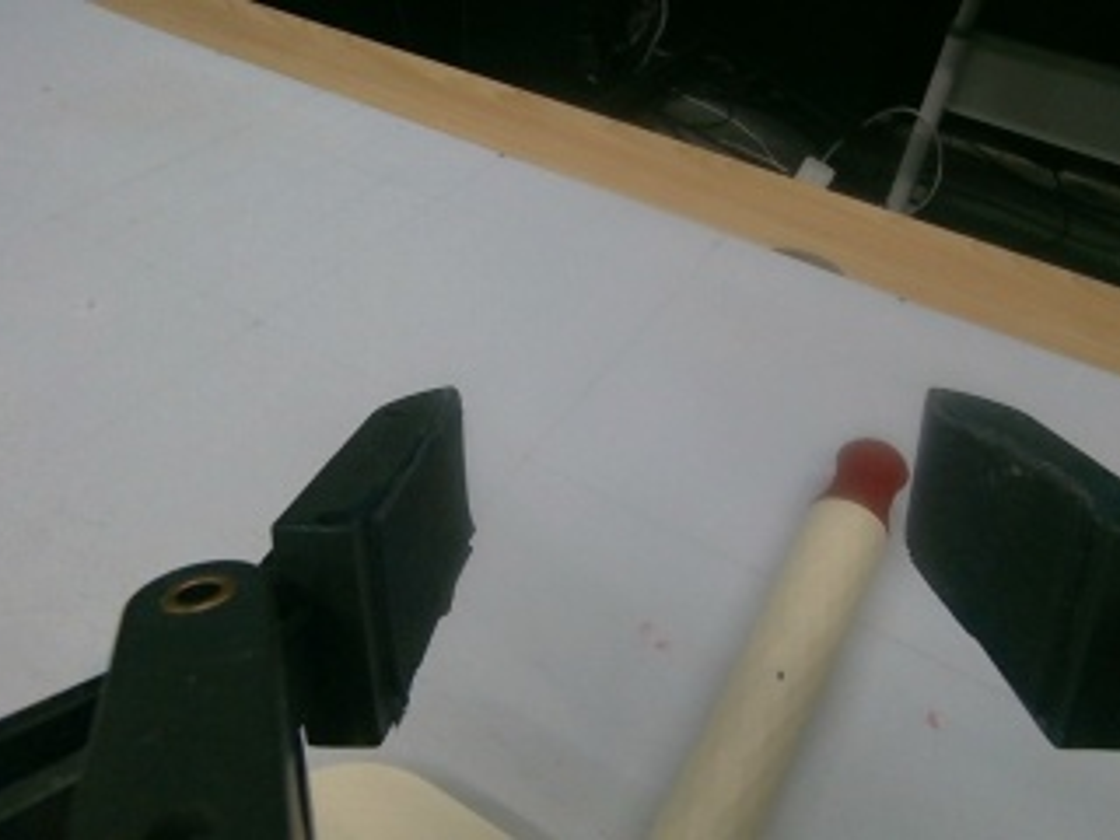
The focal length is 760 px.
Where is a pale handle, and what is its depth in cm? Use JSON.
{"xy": [782, 649], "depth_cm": 18.9}
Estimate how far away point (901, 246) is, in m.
0.37
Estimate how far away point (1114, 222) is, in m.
1.53
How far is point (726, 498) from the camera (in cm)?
23.6
